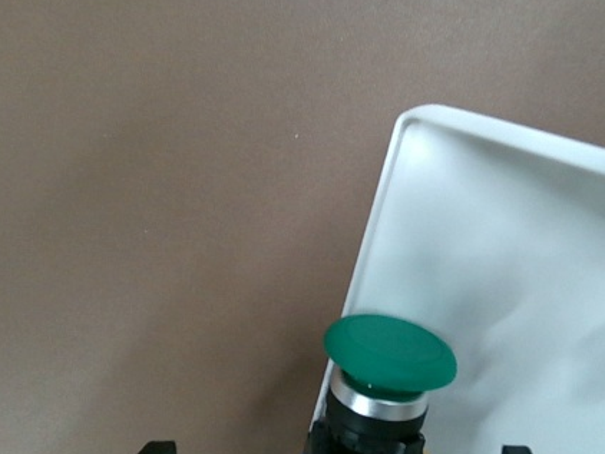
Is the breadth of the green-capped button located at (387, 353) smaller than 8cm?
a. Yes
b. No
a
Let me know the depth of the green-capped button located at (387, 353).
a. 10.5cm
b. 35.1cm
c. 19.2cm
c
